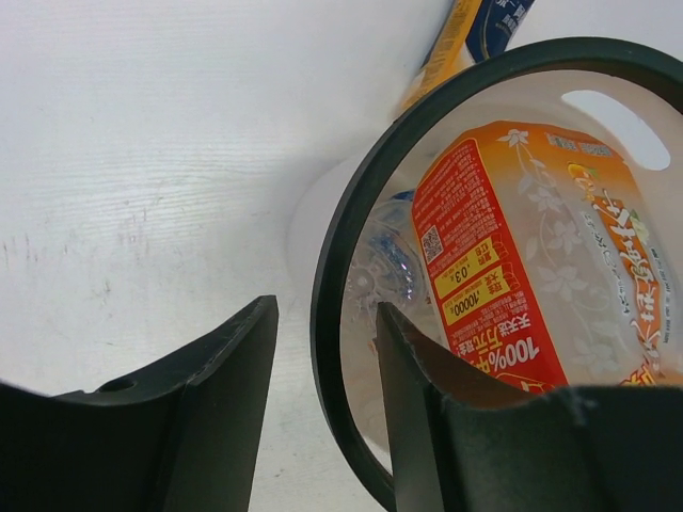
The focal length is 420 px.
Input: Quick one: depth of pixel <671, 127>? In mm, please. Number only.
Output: 167
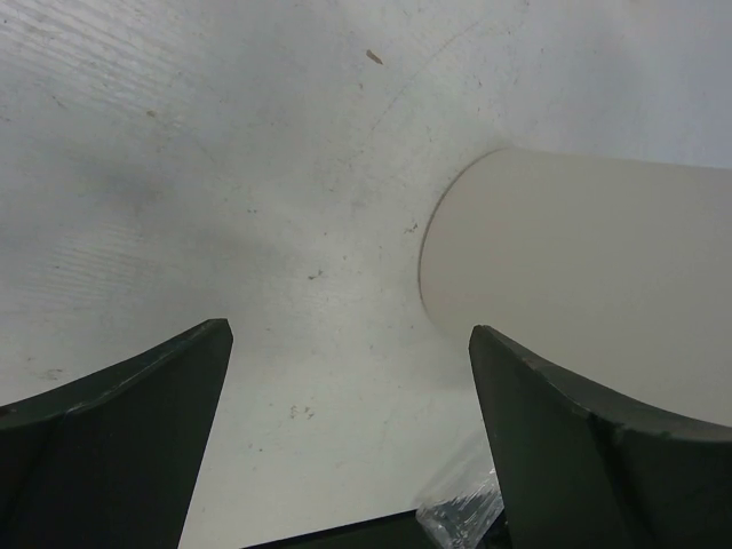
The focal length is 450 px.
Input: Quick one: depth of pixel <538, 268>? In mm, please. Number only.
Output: 256
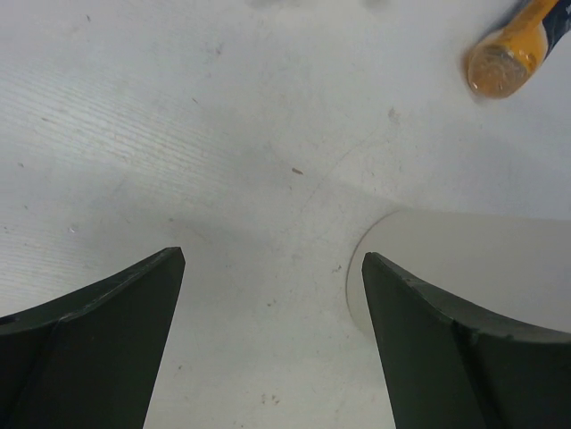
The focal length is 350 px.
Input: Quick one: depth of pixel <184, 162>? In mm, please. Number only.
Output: 291
